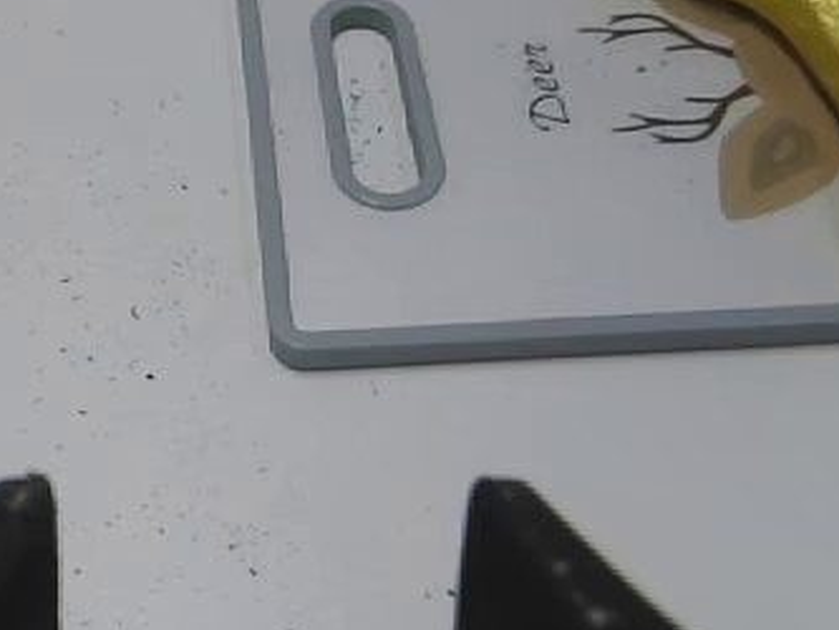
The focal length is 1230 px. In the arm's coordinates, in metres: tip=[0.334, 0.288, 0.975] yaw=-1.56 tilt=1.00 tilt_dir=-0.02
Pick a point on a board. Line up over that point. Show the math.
Board: pixel (293, 180)
Going straight down, the gripper lands: below the picture
Offset right in the picture ≈ 0.026 m
Offset up in the picture ≈ 0.228 m
Picture right, in the arm's axes = (cos(yaw), sin(yaw)) = (cos(-1.56), sin(-1.56)) = (0.011, -1.000)
Picture up, in the arm's axes = (-sin(yaw), cos(yaw)) = (1.000, 0.011)
Move = offset right × picture right + offset up × picture up = 0.026 × (0.011, -1.000) + 0.228 × (1.000, 0.011) = (0.228, -0.023) m
Target = tip + move = (0.334, 0.288) + (0.228, -0.023) = (0.562, 0.265) m
Length of the move = √(0.228² + (-0.023)²) = 0.229 m
Already lined up (within 0.02 m)? 0.229 ≥ 0.02, so no
